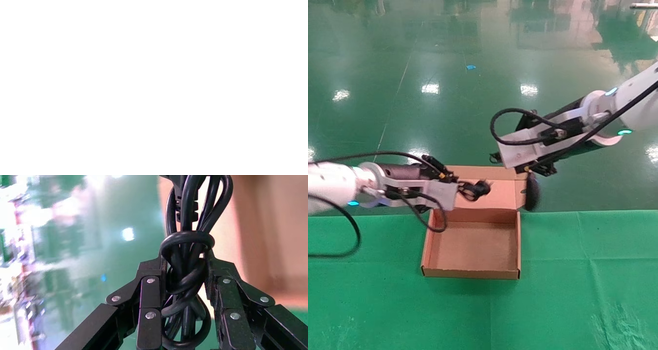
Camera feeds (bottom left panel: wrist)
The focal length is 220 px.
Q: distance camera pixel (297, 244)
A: 28.7 centimeters
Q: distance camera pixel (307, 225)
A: 27.3 centimeters
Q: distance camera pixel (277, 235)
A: 30.7 centimeters
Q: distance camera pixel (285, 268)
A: 30.3 centimeters
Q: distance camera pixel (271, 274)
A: 32.1 centimeters
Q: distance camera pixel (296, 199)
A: 27.9 centimeters
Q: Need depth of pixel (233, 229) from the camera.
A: 31.5 centimeters
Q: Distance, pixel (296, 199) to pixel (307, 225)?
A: 3.9 centimeters
